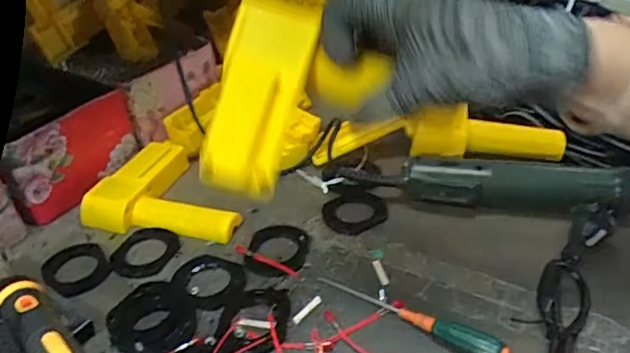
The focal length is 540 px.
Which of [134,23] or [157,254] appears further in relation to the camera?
[134,23]

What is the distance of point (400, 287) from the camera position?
40.7cm

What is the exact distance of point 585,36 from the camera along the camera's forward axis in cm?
27.9

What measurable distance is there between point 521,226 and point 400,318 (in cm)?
15.2

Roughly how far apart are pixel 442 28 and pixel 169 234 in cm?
31.4

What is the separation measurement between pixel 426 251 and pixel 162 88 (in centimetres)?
33.0

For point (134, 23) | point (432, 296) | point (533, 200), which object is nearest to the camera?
point (432, 296)

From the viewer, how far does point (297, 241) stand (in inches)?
17.92

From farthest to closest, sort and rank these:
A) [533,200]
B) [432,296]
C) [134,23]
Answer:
1. [134,23]
2. [533,200]
3. [432,296]

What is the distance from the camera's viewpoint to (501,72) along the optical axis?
279mm

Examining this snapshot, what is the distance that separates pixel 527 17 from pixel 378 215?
236mm

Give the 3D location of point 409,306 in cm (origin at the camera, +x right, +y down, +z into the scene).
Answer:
(6.8, 9.4, 38.5)

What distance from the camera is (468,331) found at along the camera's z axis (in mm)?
352

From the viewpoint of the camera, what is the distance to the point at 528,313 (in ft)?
1.241

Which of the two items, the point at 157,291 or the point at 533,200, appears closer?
the point at 157,291

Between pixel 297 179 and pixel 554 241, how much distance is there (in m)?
0.238

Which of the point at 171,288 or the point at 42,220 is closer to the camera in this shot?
the point at 171,288

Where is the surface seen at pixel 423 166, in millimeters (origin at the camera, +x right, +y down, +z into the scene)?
(97, -9, 481)

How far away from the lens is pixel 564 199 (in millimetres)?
455

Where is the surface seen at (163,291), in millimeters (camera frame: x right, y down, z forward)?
(-118, 90, 416)

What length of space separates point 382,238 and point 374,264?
0.105 ft

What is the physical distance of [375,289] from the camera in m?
0.407

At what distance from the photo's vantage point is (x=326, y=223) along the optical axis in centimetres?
47.9
